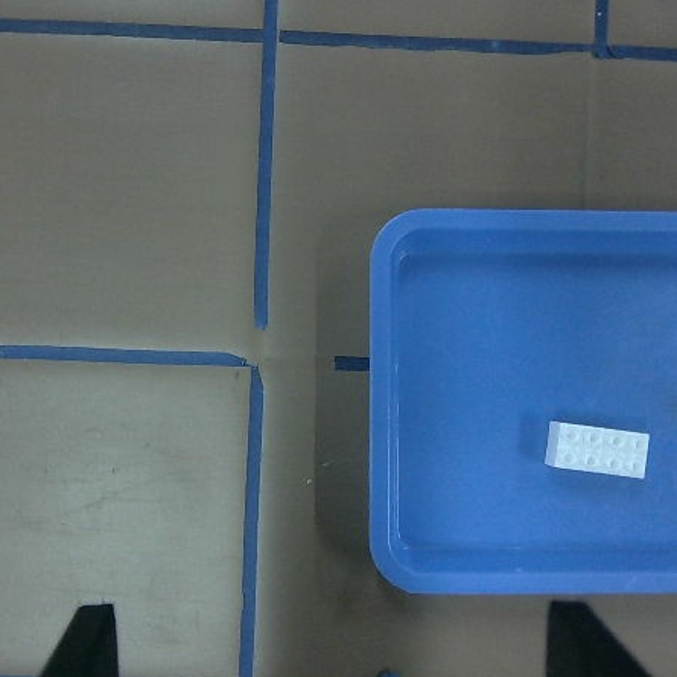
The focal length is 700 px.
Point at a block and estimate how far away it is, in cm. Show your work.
Location: (609, 452)
Edge pixels: (548, 443), (645, 456)
Apparent size = √((645 − 548)² + (456 − 443)²) = 98 px
True size ≈ 6.8 cm
Distance = focal length × true size / apparent size = 700 × 6.8 / 98 = 48.6 cm
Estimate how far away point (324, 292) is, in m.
0.526
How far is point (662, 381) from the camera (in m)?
0.519
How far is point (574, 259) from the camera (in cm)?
52.0
